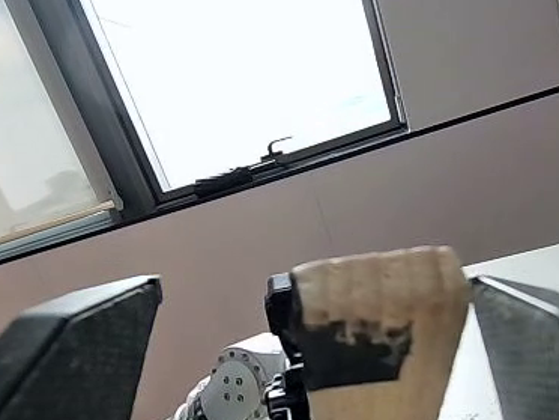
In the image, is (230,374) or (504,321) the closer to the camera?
(504,321)

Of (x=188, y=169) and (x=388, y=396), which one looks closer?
(x=388, y=396)

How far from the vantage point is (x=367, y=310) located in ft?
0.337

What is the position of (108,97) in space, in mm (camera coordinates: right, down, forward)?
(-562, -369, 1659)

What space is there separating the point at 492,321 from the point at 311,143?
150.7cm

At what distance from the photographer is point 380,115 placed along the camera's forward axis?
4.900ft

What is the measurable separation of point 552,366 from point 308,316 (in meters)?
0.053

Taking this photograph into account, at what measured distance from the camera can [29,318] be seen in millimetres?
77

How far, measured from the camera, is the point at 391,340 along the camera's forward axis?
106 mm

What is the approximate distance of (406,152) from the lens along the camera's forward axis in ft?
4.461

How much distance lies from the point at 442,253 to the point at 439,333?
19mm

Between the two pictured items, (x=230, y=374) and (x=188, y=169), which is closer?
(x=230, y=374)

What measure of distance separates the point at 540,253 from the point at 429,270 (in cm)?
81.0

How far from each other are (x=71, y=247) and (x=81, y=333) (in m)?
1.709

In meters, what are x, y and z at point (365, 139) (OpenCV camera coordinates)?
(0.279, -0.225, 1.476)

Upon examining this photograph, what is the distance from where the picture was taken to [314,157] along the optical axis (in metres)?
1.510

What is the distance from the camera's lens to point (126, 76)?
165.5 cm

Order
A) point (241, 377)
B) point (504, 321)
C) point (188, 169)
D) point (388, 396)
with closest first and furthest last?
point (504, 321)
point (388, 396)
point (241, 377)
point (188, 169)

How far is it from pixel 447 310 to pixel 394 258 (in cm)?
1.7

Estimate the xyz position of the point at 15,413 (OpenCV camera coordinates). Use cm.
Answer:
(-3.4, 2.7, 6.2)

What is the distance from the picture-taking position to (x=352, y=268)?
4.22 inches

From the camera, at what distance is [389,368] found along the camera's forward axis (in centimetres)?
11.1

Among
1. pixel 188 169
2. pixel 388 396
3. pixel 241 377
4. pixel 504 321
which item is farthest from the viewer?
pixel 188 169
